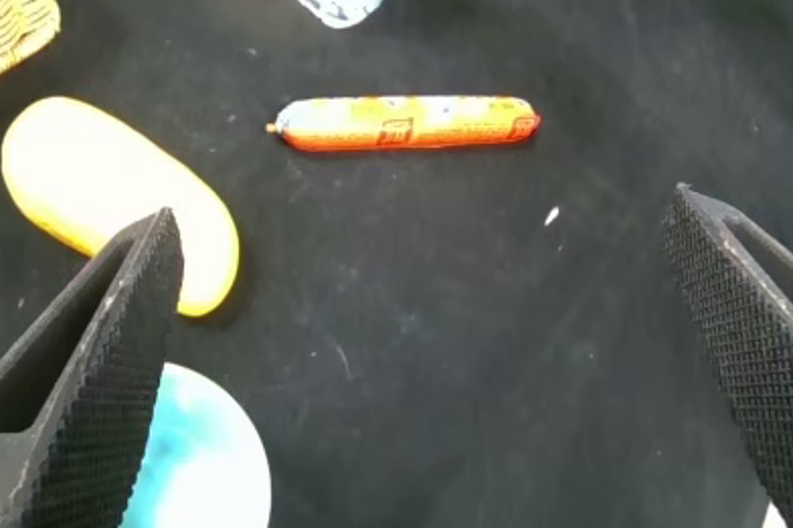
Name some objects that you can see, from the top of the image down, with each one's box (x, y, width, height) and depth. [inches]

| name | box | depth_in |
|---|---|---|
| yellow oblong object | [2, 97, 237, 221] | 10.8 |
| orange sausage | [267, 97, 273, 55] | 14.1 |

